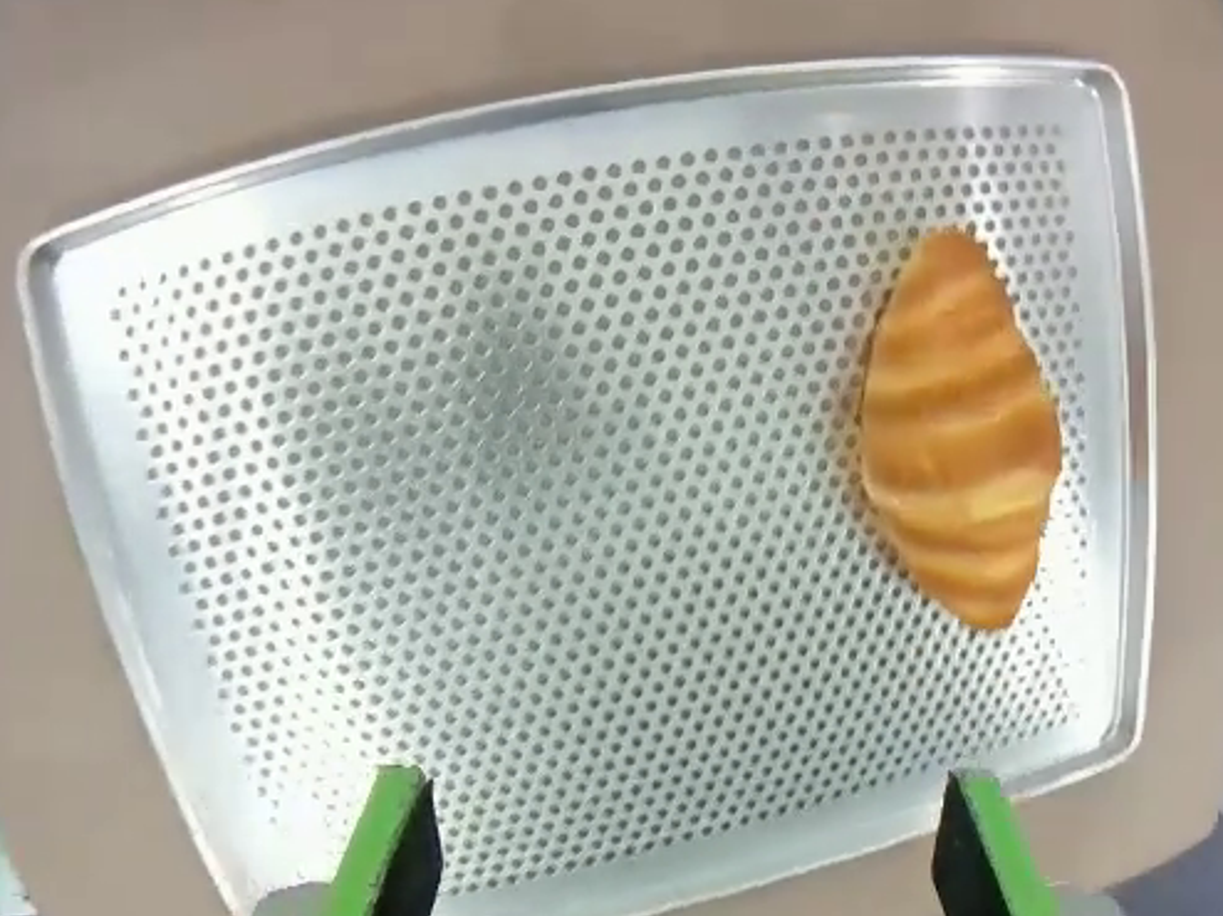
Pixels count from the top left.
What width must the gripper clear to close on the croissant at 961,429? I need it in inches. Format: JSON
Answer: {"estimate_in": 2.8}
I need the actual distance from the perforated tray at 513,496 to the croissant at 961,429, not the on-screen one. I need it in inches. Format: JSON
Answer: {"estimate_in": 5.9}
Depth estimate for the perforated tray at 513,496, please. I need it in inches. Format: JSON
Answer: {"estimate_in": 11.8}
